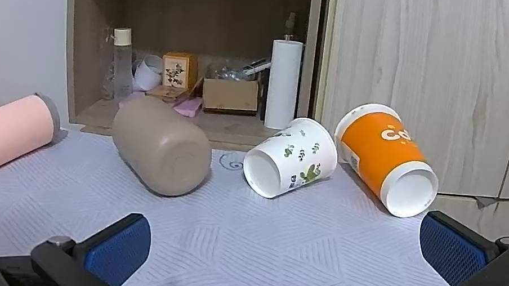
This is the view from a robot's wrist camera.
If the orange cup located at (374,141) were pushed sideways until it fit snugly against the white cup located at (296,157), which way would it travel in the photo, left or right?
Left
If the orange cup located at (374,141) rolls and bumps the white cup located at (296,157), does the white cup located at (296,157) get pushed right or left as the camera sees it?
Left
